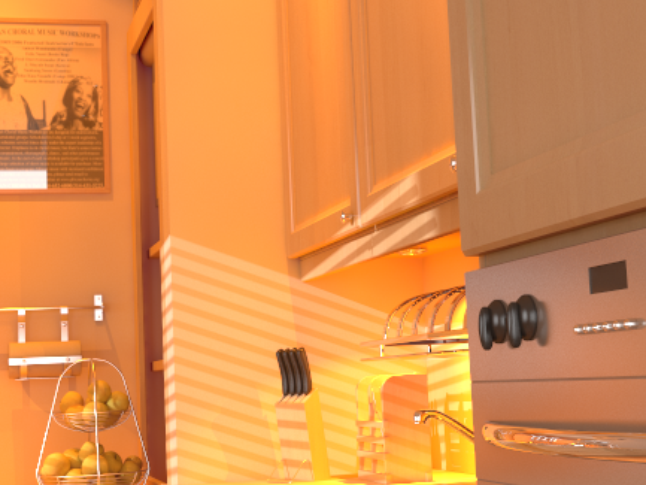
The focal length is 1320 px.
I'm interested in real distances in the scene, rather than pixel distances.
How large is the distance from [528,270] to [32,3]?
2.85 metres

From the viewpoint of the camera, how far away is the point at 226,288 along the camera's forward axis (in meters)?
3.02

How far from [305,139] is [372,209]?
1.80ft

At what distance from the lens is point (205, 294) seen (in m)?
3.01

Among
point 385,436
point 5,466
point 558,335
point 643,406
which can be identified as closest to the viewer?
point 643,406

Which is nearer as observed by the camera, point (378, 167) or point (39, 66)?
point (378, 167)

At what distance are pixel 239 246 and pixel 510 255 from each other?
1.90 meters

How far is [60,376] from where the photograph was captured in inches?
128

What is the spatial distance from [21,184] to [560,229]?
2768mm

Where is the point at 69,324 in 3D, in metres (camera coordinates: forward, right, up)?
(3.61, -0.69, -0.22)

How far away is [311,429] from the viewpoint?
9.44 ft

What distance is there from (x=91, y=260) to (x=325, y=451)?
3.50 feet

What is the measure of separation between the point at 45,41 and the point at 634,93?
295 cm

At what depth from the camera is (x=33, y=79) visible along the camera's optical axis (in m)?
3.66

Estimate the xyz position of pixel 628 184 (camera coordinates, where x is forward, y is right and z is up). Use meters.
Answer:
(0.93, 0.21, 0.04)

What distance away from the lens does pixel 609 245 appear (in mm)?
963

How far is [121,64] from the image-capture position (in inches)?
147

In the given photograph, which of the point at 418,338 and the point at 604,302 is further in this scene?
the point at 418,338

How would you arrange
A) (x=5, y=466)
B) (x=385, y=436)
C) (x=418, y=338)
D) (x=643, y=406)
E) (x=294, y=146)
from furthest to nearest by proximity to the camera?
(x=5, y=466), (x=294, y=146), (x=385, y=436), (x=418, y=338), (x=643, y=406)

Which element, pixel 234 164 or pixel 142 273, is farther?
pixel 142 273

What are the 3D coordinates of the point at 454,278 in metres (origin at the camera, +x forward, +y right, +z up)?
(2.95, 0.29, -0.08)

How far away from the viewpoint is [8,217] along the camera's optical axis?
11.8ft

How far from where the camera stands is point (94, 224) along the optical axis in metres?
3.66
